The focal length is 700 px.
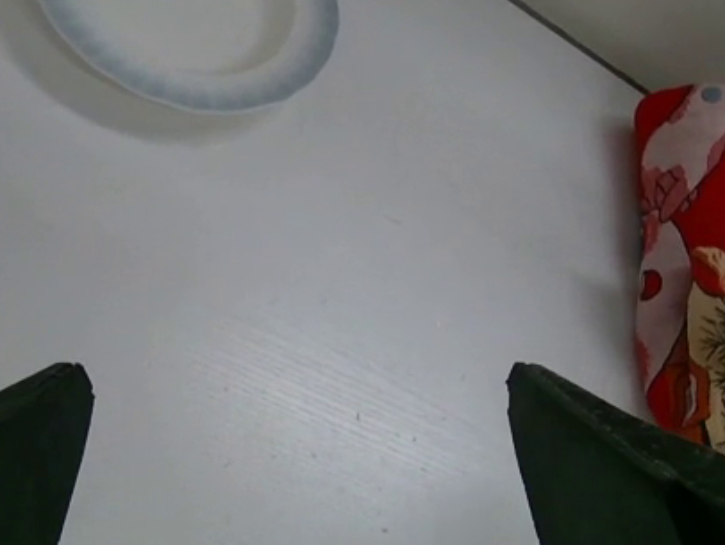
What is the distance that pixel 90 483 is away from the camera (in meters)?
0.363

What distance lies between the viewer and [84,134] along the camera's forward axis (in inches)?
16.77

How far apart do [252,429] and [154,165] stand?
177 mm

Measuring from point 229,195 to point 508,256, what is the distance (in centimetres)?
22.1

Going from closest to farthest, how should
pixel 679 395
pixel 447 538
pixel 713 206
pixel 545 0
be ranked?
pixel 447 538 < pixel 679 395 < pixel 713 206 < pixel 545 0

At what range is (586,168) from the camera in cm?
61.8

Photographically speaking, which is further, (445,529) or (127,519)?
(445,529)

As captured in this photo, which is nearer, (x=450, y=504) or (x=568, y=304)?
(x=450, y=504)

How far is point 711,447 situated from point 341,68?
38.8 cm

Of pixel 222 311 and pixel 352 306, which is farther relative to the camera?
pixel 352 306

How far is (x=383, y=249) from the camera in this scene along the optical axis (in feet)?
1.628

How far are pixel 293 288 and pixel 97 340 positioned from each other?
5.05 inches

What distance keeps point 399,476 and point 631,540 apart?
0.365m

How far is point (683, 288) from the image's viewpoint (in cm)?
55.3

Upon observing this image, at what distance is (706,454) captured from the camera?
0.314ft

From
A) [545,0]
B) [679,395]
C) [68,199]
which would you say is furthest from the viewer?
[545,0]

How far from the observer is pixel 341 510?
0.421m

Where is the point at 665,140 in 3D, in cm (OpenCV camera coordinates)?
(25.5, -11.1, 60.8)

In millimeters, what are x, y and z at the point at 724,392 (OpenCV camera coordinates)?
(262, 87, 515)

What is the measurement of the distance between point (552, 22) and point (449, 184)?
9.80 inches

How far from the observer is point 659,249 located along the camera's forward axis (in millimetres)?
579

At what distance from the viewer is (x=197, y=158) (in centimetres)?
45.4

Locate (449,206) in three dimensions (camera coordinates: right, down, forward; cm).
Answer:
(6.5, -4.9, 53.5)
